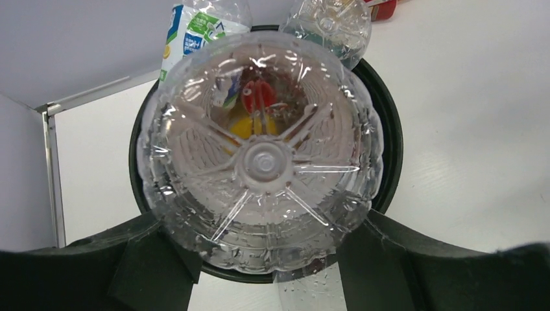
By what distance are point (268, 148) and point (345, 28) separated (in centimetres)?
13.8

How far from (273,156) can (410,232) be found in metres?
0.05

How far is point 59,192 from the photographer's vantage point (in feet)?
1.79

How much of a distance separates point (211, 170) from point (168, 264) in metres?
0.04

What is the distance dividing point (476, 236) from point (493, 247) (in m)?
0.03

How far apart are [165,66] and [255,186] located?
0.604ft

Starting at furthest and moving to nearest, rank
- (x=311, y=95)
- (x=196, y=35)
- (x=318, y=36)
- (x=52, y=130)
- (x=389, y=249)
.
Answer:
(x=52, y=130) > (x=196, y=35) > (x=318, y=36) > (x=311, y=95) > (x=389, y=249)

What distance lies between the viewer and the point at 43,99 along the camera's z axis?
0.59 meters

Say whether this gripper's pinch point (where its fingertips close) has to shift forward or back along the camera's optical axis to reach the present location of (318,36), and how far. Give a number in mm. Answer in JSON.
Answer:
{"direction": "forward", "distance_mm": 34}

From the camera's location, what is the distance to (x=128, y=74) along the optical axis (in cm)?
61.4

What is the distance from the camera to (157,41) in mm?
564

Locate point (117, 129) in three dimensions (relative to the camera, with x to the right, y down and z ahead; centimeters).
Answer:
(-32.9, -5.9, 57.0)

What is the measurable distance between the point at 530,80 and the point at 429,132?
9.06 inches

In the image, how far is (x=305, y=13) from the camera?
0.19 metres

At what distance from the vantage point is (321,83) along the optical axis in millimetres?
89

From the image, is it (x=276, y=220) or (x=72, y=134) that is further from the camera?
(x=72, y=134)

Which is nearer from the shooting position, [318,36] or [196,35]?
[318,36]

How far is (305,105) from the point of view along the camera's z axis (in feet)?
0.29

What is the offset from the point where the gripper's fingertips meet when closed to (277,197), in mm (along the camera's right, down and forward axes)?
(4, -5, -66)

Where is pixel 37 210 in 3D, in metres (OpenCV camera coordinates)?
(-0.449, 0.096, 0.517)

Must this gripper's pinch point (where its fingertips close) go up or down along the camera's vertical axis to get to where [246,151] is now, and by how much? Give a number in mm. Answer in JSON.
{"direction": "up", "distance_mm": 19}

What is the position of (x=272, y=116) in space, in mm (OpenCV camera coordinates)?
(-2, -14, 90)

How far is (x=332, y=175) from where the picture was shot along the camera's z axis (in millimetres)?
88

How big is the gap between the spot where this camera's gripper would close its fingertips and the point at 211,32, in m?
0.14

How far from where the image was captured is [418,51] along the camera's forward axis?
0.57 metres

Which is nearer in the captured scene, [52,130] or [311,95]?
[311,95]

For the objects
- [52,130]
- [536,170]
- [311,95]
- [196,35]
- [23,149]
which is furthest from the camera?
[52,130]
